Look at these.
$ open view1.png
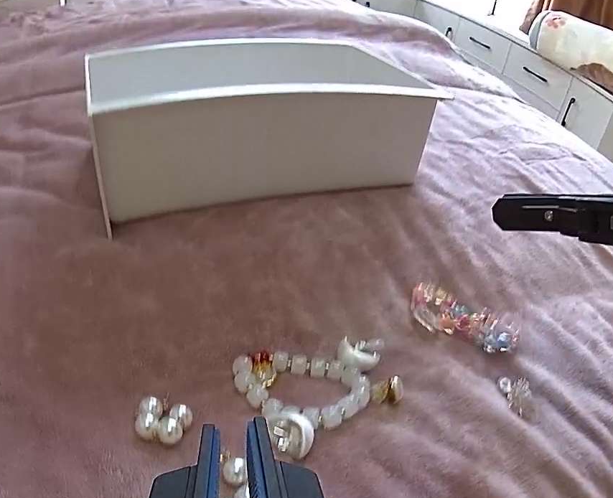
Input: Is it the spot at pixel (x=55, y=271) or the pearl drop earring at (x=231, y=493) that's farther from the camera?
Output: spot at pixel (x=55, y=271)
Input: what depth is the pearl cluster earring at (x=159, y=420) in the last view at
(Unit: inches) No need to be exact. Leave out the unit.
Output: 7
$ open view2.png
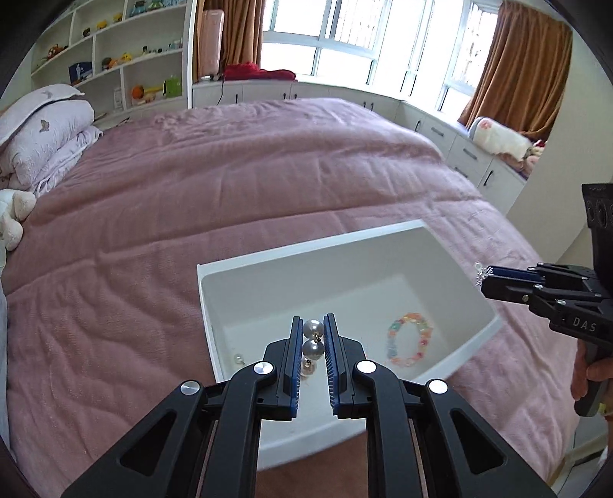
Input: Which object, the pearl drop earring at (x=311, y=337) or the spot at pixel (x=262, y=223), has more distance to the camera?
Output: spot at pixel (x=262, y=223)
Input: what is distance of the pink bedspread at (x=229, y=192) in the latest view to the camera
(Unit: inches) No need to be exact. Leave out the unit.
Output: 16
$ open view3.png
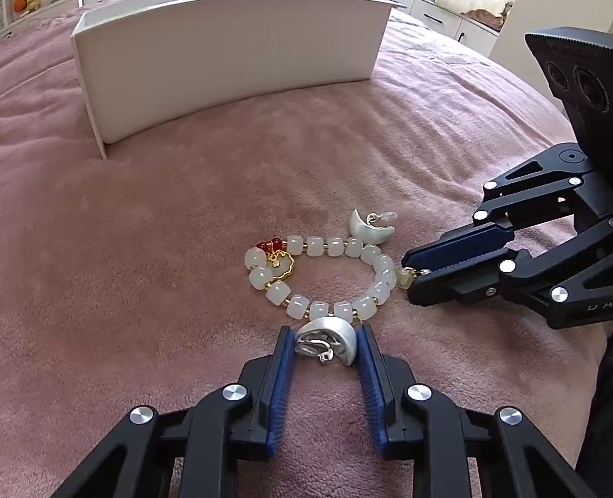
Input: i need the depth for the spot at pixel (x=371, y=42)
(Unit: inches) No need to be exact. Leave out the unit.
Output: 10
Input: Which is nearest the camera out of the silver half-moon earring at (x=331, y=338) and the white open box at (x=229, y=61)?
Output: silver half-moon earring
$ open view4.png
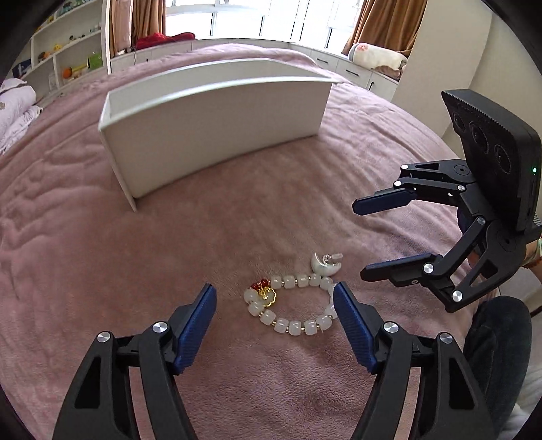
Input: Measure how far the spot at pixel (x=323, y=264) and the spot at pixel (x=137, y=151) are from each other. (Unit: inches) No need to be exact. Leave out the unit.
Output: 8
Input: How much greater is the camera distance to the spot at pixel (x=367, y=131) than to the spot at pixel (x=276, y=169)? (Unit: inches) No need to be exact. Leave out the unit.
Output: 4
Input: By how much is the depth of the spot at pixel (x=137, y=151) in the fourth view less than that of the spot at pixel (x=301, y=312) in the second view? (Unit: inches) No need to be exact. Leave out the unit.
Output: 6
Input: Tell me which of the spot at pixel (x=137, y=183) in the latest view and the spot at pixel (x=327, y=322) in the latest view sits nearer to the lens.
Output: spot at pixel (x=327, y=322) in the latest view
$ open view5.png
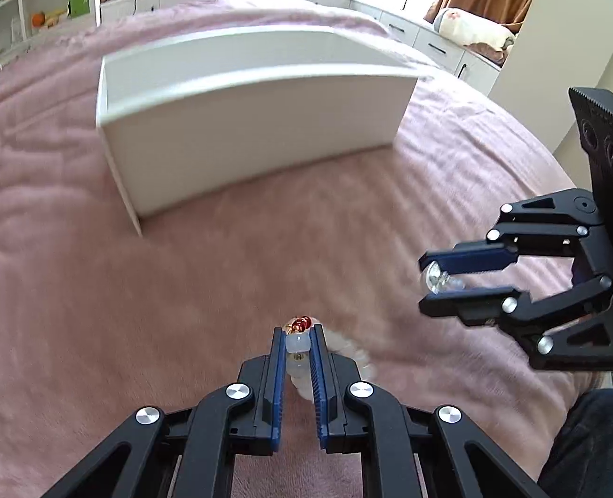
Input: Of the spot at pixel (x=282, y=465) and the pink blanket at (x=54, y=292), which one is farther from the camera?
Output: pink blanket at (x=54, y=292)
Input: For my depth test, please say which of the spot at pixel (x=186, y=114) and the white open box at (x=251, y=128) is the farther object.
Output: white open box at (x=251, y=128)
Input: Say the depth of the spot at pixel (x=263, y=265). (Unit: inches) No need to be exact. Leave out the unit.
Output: 7
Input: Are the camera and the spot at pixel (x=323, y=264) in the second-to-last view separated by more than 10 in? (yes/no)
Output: no
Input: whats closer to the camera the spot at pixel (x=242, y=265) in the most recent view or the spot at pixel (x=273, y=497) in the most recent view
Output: spot at pixel (x=273, y=497) in the most recent view
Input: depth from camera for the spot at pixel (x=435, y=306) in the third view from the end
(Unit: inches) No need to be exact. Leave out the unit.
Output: 5
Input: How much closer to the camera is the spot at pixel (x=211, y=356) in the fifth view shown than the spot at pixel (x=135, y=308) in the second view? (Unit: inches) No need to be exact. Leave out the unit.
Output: 5
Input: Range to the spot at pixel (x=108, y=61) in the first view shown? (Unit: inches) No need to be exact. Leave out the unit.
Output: 14
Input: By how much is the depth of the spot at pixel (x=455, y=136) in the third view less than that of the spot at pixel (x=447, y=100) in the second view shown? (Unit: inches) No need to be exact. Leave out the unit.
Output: 58
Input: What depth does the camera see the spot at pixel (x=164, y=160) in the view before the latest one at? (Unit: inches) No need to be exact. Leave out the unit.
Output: 7
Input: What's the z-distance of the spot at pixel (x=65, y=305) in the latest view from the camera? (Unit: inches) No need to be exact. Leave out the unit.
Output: 6
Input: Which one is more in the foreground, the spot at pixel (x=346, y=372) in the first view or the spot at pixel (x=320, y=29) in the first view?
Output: spot at pixel (x=346, y=372) in the first view
